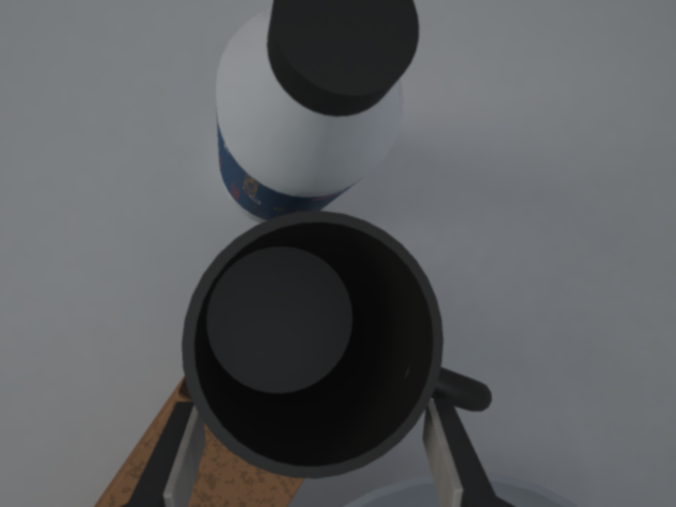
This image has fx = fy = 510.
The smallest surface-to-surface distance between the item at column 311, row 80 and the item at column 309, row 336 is 0.6 cm.
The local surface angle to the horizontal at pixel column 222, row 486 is 0°.
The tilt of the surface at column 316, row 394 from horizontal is 90°.
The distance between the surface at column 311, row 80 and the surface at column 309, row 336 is 14.4 cm.
